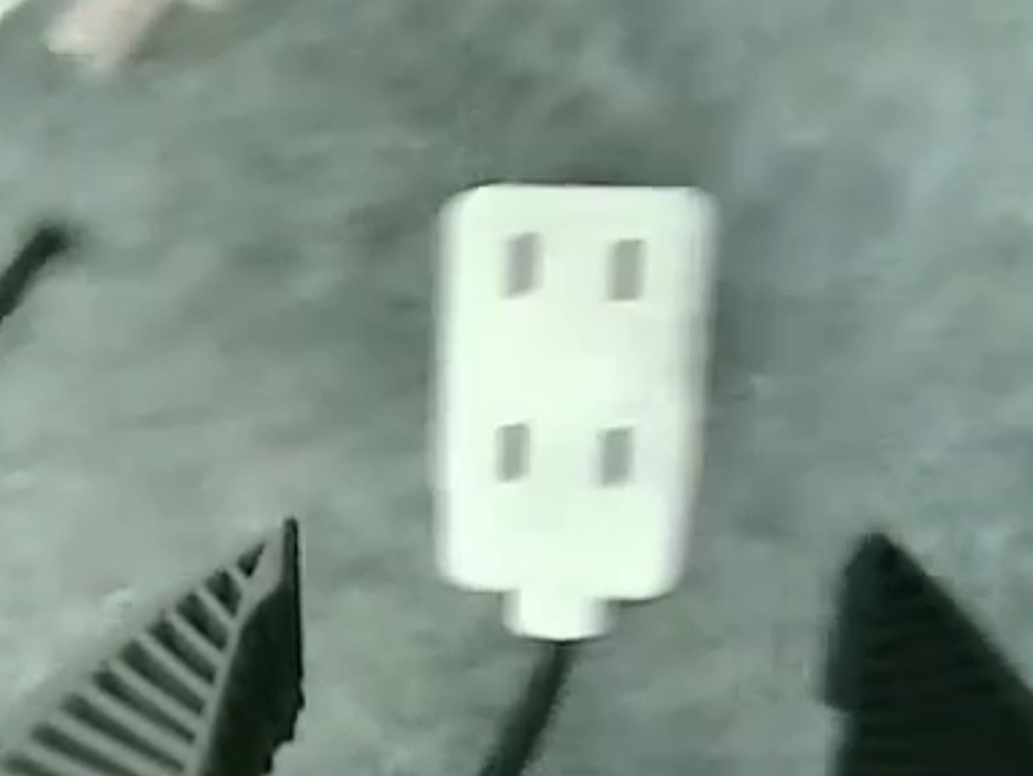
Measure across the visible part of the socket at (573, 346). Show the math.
Actual span: about 5.5 cm
Edge pixels: (560, 640), (581, 186)
Span in the image = sqrt((581 - 560)^2 + (640 - 186)^2) = 454 px
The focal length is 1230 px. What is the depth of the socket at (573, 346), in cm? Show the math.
Distance = focal length * actual span / span in the image = 1230 * 5.5 / 454 = 14.9 cm
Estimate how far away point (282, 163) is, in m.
0.147
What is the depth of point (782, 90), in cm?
14.5
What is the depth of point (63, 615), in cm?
15.6
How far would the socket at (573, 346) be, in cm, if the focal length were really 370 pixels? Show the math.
Distance = focal length * actual span / span in the image = 370 * 5.5 / 454 = 4.5 cm
